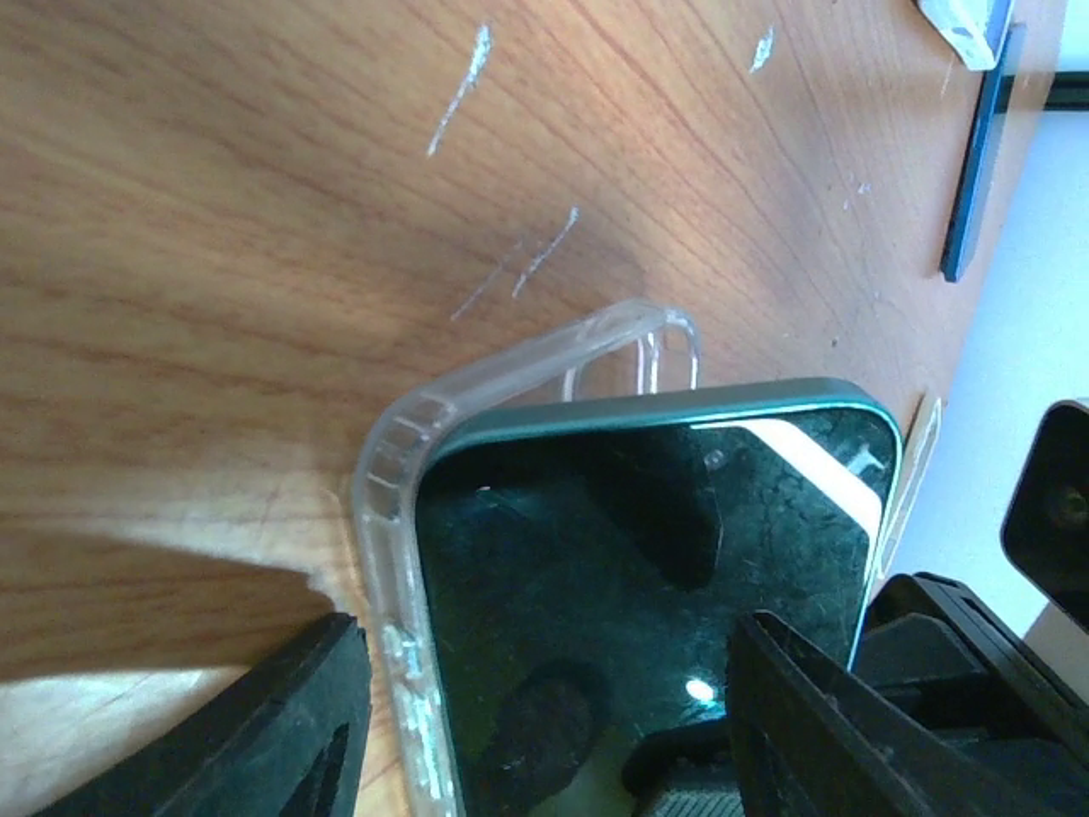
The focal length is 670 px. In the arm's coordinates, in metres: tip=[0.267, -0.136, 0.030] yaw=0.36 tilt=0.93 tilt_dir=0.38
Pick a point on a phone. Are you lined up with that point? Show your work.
Phone: at (599, 537)
Where the gripper would land, going straight down: (520, 638)
Offset right in the image ≈ 0.010 m
Offset up in the image ≈ 0.015 m
Image right, in the arm's axes = (cos(yaw), sin(yaw)) = (cos(0.36), sin(0.36)) = (0.936, 0.352)
Image up, in the arm's axes = (-sin(yaw), cos(yaw)) = (-0.352, 0.936)
Move = offset right × image right + offset up × image up = 0.010 × (0.936, 0.352) + 0.015 × (-0.352, 0.936) = (0.004, 0.018) m
Goal = tip + move = (0.267, -0.136) + (0.004, 0.018) = (0.271, -0.118) m
Length of the move = √(0.004² + 0.018²) = 0.018 m
Lined up (within 0.02 m)? 0.018 < 0.02, so yes
